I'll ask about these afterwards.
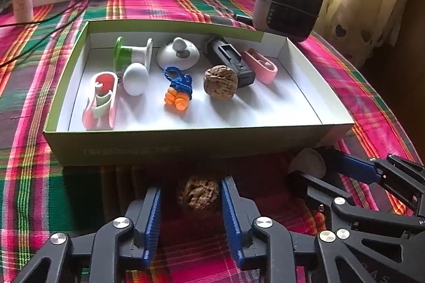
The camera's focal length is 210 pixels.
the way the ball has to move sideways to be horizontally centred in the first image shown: right.
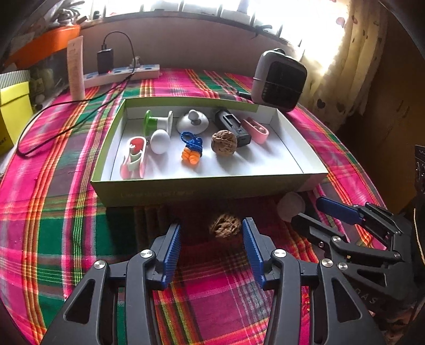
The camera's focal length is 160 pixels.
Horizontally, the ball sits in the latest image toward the right.
